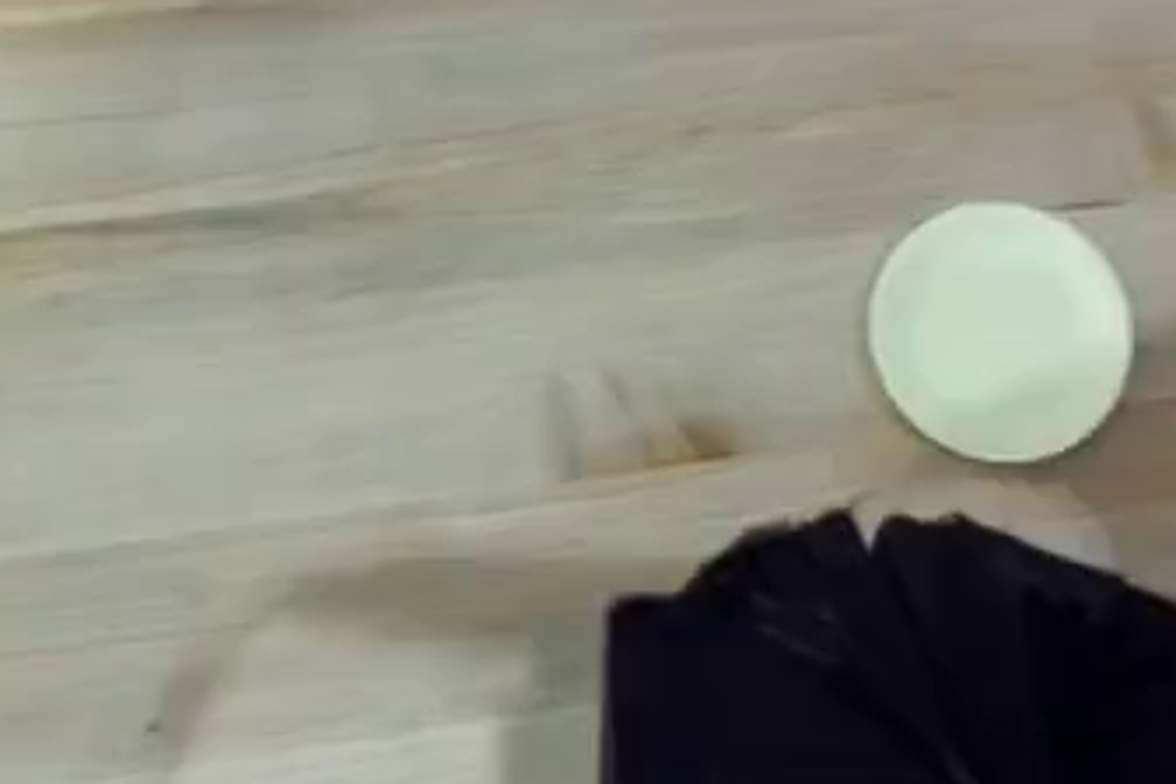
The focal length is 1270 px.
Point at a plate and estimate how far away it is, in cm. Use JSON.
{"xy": [995, 302], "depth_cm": 55.8}
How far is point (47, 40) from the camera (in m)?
0.554
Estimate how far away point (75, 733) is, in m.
0.508
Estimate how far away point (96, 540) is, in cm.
52.1
